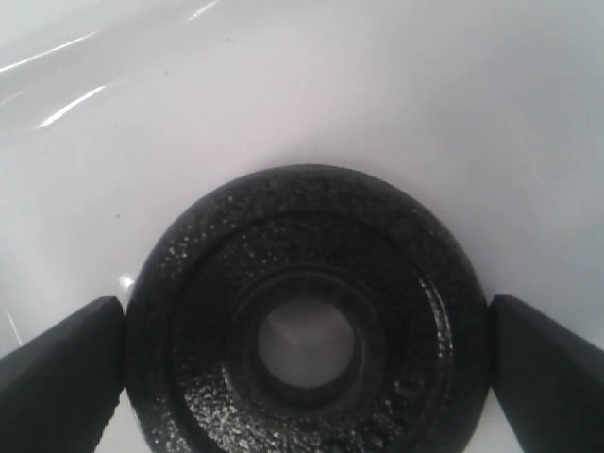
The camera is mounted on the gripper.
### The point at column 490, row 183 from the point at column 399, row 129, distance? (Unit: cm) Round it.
3 cm.

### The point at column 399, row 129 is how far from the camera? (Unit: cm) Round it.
13 cm.

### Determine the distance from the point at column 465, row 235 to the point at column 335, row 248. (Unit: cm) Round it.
4 cm.

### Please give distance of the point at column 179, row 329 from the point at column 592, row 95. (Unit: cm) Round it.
13 cm.

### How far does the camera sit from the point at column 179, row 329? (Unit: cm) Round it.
11 cm.

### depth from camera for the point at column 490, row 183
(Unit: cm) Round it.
13 cm.

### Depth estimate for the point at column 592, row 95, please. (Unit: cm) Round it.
13 cm.

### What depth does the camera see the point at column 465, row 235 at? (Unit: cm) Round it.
13 cm.

